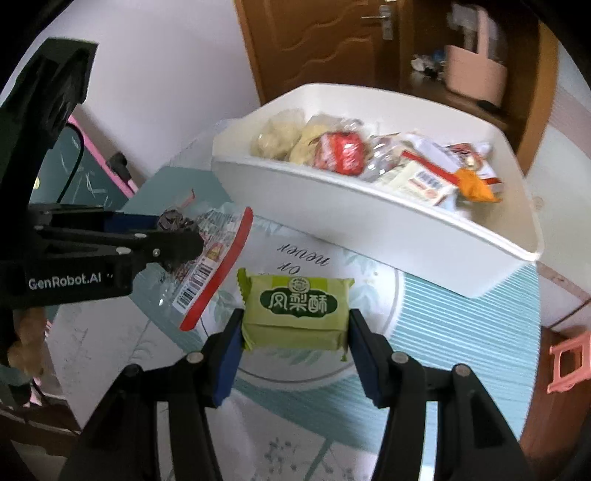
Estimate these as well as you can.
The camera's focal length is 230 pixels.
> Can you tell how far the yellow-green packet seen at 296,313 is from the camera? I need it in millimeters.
The camera is separated from the yellow-green packet seen at 296,313 by 105mm.
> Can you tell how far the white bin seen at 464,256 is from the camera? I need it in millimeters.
The camera is separated from the white bin seen at 464,256 by 125mm.
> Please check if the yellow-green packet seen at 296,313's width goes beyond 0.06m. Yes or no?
No
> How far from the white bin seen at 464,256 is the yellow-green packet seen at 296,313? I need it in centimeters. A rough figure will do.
In the real scene, the yellow-green packet seen at 296,313 and the white bin seen at 464,256 are separated by 12cm, point to point.
